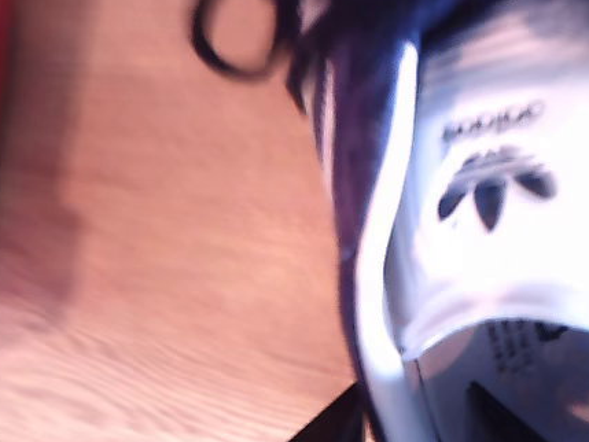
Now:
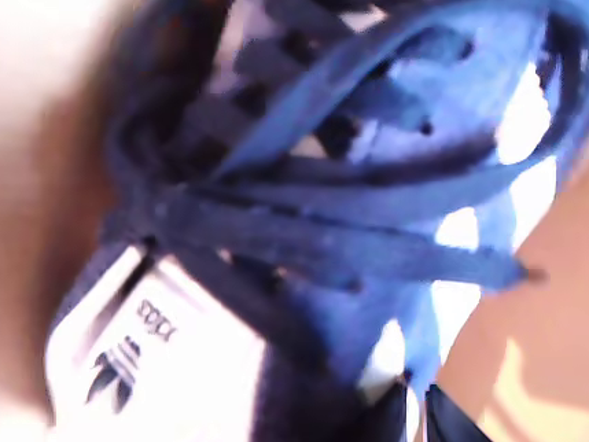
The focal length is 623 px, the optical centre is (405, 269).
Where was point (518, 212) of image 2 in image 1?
out of view
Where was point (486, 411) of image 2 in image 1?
out of view
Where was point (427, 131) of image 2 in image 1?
out of view
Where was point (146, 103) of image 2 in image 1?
out of view
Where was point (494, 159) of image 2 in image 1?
out of view
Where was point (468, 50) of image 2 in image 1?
out of view
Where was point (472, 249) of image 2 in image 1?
out of view
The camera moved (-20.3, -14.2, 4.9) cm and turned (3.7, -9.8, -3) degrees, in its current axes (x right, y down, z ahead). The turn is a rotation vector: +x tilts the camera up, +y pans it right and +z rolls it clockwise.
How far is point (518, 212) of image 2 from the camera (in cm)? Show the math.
In image 1: out of view, so can't triangulate
Depth ≈ 13.0 cm
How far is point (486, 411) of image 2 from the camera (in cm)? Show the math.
In image 1: out of view, so can't triangulate
Depth ≈ 18.3 cm
